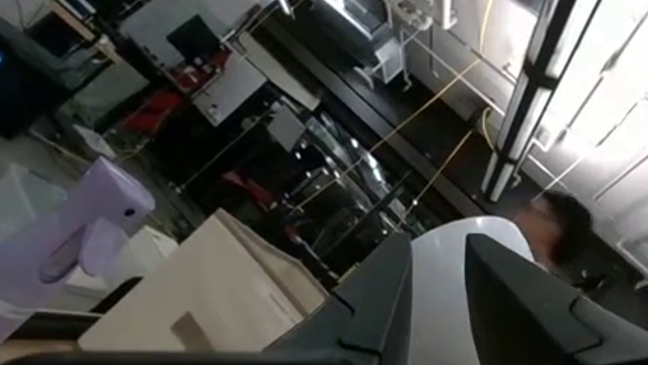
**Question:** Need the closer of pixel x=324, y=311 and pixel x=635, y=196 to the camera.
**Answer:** Pixel x=324, y=311 is the nearer one.

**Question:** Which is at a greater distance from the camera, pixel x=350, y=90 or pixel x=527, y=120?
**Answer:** Probably pixel x=350, y=90.

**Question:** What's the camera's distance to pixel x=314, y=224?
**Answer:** Roughly 5.27 metres.

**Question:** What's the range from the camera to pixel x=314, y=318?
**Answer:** 0.07 metres from the camera.

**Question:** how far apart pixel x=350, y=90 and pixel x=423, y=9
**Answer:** About 1.61 metres, straight-line.

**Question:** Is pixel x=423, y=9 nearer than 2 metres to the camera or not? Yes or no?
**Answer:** No.

